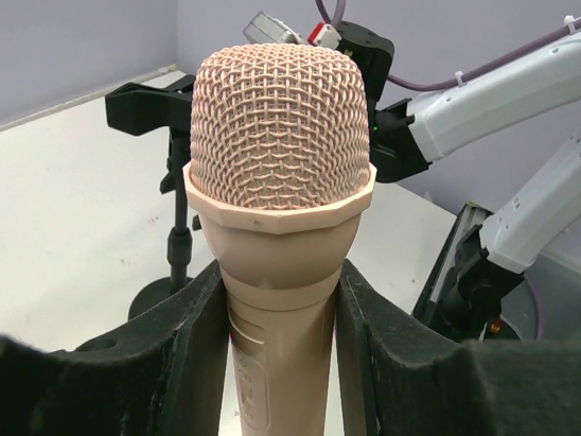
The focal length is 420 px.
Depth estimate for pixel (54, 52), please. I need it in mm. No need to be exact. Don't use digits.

Seven hundred twenty-eight millimetres

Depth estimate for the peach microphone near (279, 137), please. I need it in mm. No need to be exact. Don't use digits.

Eighty-nine millimetres

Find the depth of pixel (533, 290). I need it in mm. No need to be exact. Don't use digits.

Six hundred seventy-five millimetres

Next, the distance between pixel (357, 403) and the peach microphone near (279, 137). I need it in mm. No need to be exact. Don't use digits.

Fifty-nine millimetres

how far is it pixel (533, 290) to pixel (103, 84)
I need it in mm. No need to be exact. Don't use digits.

Nine hundred millimetres

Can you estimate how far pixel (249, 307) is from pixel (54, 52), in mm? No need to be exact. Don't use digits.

Seven hundred ninety-six millimetres

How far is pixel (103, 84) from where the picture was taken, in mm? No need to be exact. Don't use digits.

Eight hundred fifty-five millimetres

